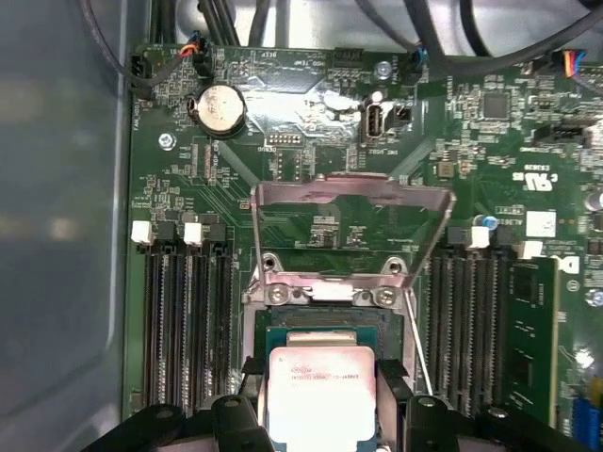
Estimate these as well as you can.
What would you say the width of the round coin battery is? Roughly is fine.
I'd estimate 25mm.
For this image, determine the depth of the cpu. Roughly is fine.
Approximately 143mm.
